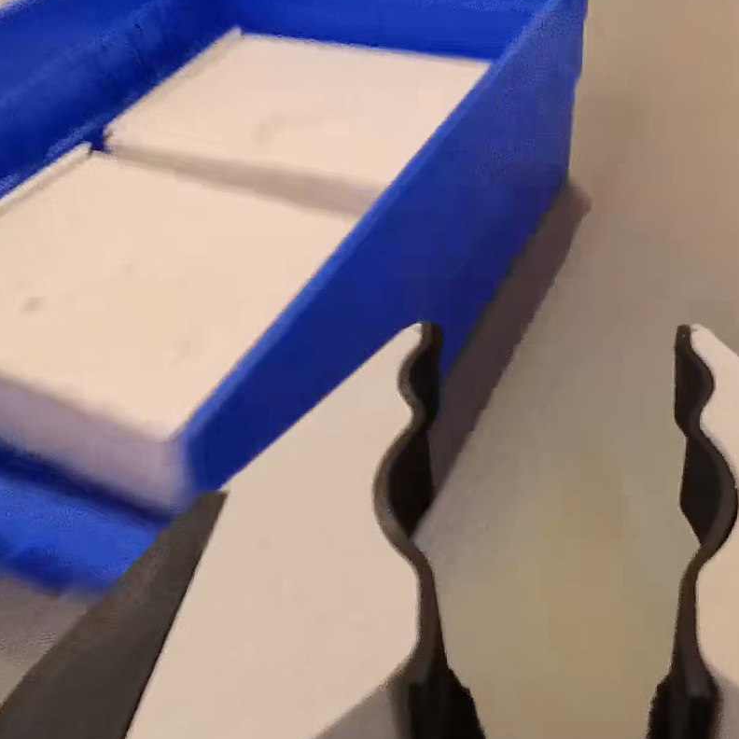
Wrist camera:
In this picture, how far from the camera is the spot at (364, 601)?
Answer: 3.1 in.
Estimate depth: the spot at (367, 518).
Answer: 3.6 in.
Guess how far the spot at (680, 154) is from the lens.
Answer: 14.9 in.
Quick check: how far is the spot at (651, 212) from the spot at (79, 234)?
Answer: 9.5 in.
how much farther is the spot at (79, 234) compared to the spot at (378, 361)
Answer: 7.5 in.
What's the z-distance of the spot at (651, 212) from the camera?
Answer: 13.8 in.
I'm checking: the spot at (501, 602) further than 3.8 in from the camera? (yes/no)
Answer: Yes.
